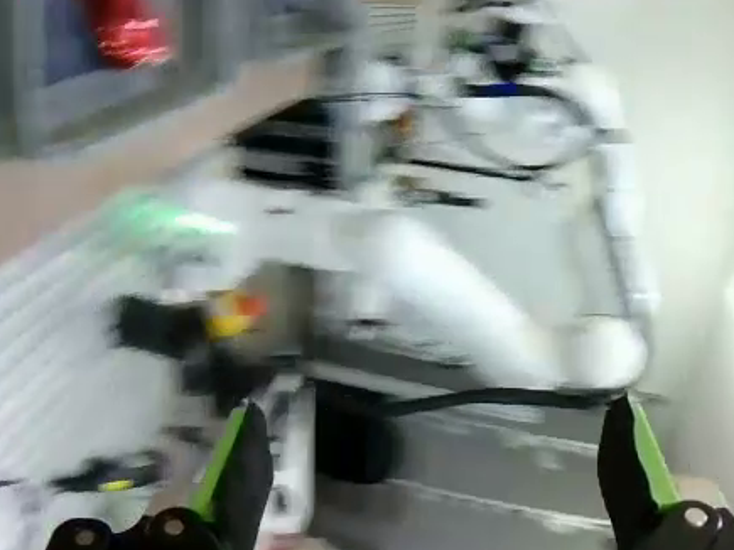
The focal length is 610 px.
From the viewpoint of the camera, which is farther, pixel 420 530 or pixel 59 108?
pixel 420 530

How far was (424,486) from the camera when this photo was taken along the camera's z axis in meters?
3.198

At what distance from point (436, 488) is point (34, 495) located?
2.803m

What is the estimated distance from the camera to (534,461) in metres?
3.453

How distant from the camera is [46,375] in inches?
26.47

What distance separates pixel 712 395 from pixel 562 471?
1.027 m

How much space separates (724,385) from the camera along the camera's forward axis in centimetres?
308.0

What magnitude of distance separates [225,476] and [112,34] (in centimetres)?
43.0

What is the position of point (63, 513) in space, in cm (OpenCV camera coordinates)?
(-41.5, 32.5, 71.9)

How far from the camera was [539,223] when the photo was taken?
3610mm

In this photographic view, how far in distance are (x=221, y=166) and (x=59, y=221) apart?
0.564m

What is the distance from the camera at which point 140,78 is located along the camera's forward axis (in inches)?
20.78

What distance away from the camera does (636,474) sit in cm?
11.0

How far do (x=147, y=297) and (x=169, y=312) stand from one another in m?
0.055

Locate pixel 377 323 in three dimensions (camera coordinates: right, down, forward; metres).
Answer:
(0.039, 0.188, 2.385)

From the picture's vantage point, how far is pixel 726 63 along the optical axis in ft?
9.797

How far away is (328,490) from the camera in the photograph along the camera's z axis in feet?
10.176

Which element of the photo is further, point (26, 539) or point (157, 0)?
point (26, 539)

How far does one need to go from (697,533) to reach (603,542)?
11.099 feet

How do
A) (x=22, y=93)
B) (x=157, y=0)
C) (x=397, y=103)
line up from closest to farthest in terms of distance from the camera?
1. (x=22, y=93)
2. (x=157, y=0)
3. (x=397, y=103)

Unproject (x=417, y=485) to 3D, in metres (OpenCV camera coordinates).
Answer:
(0.268, 1.151, 3.207)

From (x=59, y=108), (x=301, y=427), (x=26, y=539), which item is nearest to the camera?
(x=59, y=108)

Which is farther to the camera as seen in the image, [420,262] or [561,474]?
[561,474]
